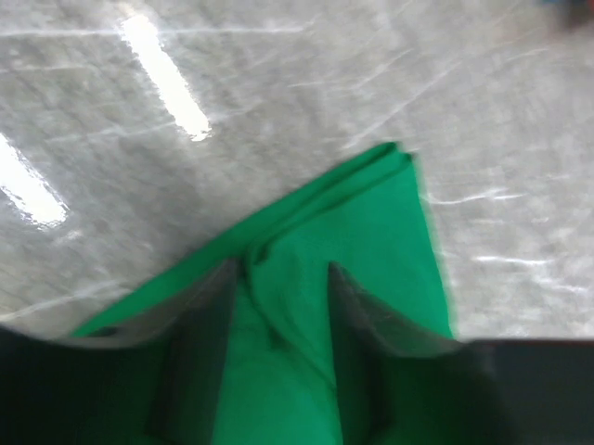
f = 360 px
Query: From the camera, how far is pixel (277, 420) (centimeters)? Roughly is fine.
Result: 21 centimeters from the camera.
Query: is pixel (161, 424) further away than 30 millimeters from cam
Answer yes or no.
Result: Yes.
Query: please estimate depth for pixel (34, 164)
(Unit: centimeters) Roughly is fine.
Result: Around 14 centimeters.
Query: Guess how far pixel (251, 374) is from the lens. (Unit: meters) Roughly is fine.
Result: 0.19 meters from the camera.
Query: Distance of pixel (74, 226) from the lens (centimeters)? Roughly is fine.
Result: Roughly 15 centimeters from the viewpoint.
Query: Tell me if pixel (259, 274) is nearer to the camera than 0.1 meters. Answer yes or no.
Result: No.
